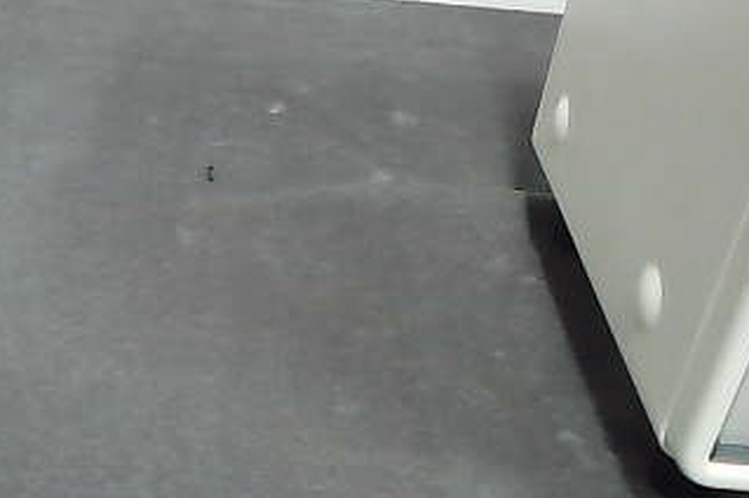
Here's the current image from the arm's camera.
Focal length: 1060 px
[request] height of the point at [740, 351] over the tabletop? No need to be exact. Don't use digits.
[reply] seven centimetres
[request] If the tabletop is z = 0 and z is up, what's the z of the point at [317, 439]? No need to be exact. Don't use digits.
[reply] zero centimetres
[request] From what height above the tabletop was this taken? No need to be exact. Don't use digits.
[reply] twenty-one centimetres
